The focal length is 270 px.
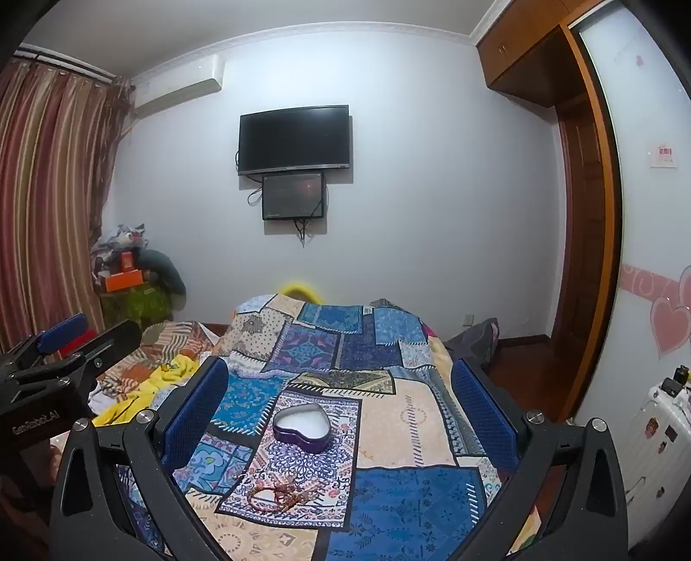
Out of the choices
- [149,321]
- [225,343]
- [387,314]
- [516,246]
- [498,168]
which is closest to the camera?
[225,343]

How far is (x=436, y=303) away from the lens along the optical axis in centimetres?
175.2

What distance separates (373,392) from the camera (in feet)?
1.803

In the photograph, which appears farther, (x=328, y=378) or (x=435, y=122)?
(x=435, y=122)

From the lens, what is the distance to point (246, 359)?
76.1 cm

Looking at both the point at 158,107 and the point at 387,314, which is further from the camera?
the point at 158,107

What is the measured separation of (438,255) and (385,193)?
53.4 centimetres

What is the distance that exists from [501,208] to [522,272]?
0.513m

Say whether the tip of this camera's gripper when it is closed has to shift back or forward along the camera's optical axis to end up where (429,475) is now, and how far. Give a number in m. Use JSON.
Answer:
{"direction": "forward", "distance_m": 0.172}

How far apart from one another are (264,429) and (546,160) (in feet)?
7.806

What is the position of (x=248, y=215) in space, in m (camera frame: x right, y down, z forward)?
(-0.591, -0.466, 1.673)

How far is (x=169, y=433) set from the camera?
6.2cm

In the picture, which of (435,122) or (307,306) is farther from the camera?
(435,122)

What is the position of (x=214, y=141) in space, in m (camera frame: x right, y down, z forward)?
(-0.871, -1.026, 1.557)

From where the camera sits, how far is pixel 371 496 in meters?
0.265

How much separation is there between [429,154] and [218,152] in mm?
1436

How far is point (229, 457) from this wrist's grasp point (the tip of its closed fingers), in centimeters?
36.4

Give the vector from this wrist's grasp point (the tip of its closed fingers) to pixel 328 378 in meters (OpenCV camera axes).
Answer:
(-0.021, 0.183, 0.474)

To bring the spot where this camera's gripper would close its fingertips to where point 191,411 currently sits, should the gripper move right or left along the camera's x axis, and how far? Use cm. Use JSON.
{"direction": "left", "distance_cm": 5.2}

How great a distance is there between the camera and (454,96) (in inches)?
54.79

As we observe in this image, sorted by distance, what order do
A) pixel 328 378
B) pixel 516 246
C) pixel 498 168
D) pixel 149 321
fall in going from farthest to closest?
pixel 516 246 → pixel 498 168 → pixel 149 321 → pixel 328 378

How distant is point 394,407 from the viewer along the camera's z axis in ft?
1.640

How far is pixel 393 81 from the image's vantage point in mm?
1399

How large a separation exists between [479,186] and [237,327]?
1.682 m

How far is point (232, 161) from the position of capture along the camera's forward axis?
159.0 cm

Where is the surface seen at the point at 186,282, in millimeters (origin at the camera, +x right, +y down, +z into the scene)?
(-1136, -20, 1799)

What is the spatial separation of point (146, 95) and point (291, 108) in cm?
133.4
